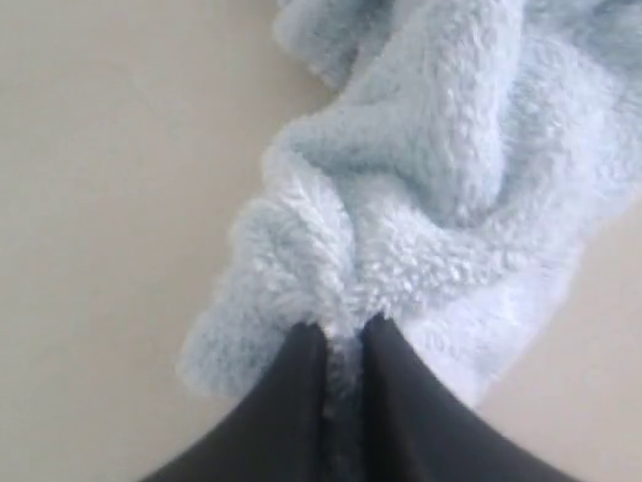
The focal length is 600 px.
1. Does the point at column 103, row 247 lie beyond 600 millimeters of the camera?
No.
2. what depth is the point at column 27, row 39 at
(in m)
0.229 meters.
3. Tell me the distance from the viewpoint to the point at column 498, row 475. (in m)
0.064 meters.
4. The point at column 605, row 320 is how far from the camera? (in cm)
26.3 centimeters.
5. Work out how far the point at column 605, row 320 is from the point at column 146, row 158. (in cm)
20.4 centimeters.
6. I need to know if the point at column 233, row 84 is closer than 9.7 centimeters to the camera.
No.
